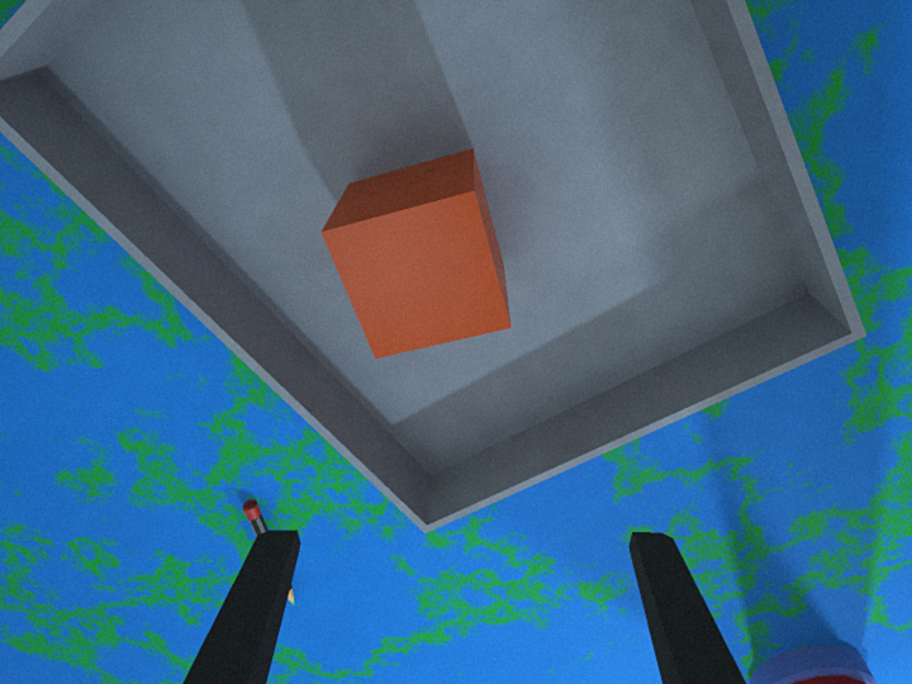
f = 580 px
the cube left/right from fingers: Left 0.017 meters.
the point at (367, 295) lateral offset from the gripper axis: Left 0.037 meters.
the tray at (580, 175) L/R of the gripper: Right.
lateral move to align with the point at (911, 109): Right 0.186 meters.
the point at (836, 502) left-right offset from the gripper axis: Right 0.238 meters.
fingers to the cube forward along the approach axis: 0.129 meters.
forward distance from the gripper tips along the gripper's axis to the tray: 0.187 meters.
